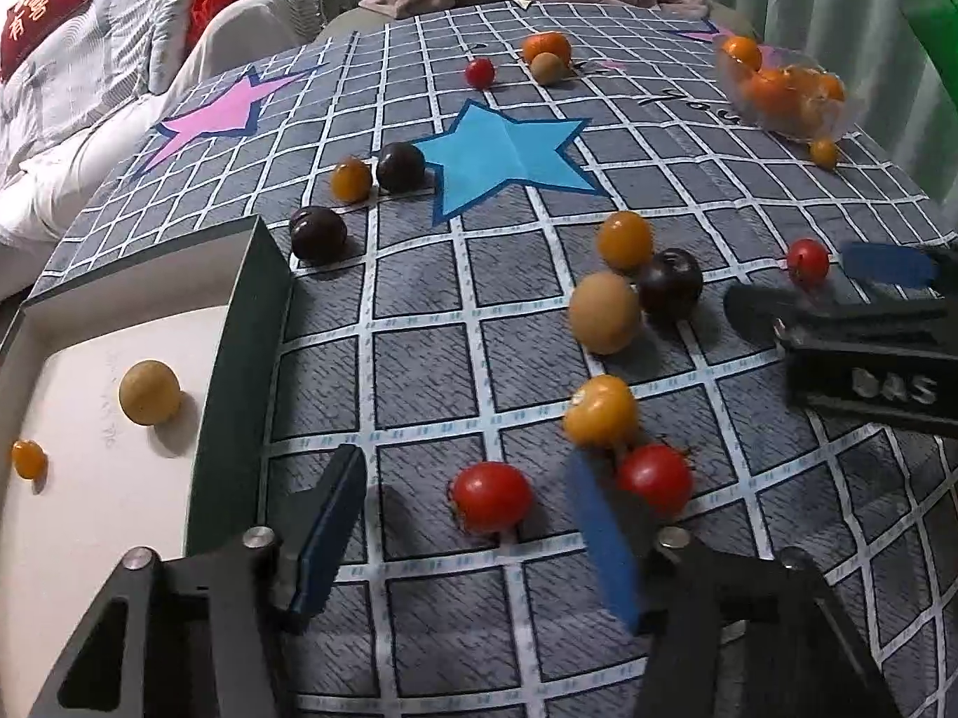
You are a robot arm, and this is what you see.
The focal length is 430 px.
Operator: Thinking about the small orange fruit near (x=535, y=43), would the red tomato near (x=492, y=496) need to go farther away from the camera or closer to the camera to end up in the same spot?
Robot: Farther
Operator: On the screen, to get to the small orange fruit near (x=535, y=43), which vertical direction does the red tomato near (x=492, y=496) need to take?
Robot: Up
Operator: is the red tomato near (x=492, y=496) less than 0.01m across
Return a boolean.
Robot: False
